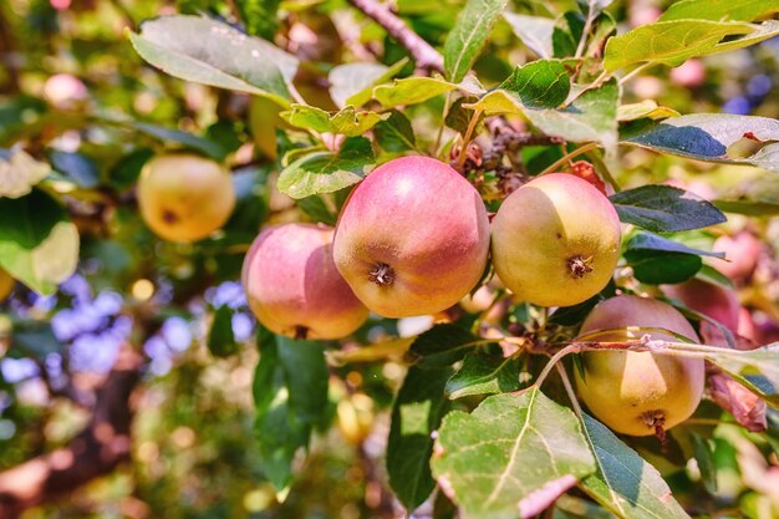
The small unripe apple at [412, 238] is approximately 56 mm in width.
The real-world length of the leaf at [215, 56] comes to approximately 72 mm.
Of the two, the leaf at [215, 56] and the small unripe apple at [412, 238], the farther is the leaf.
